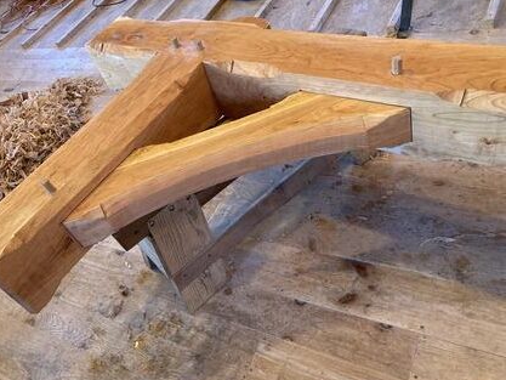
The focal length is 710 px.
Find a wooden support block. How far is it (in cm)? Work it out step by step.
Location: (234, 156)
Endpoints: (64, 221), (407, 109)
Size in pixels = sqrt((407 - 64)^2 + (221 - 109)^2) = 361 px
Physical size ≈ 88.0 cm
Depth = focal length * physical size / size in pixels = 710 * 88.0 / 361 = 173.1 cm
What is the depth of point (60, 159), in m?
1.854
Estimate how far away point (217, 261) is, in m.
2.455
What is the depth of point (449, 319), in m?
2.162
